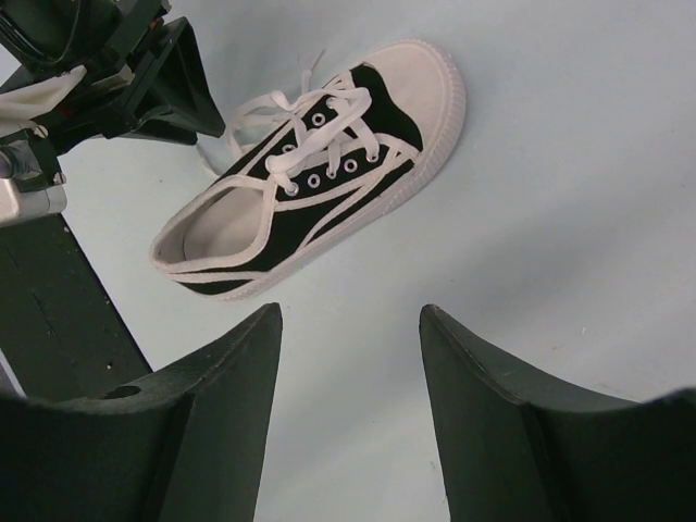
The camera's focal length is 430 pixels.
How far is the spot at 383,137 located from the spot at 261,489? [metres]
0.293 metres
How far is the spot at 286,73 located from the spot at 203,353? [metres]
0.299 metres
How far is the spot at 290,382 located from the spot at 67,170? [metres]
0.279 metres
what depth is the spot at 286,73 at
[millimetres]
340 millimetres
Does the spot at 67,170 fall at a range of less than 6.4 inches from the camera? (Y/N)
N
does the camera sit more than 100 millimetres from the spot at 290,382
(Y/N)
Y
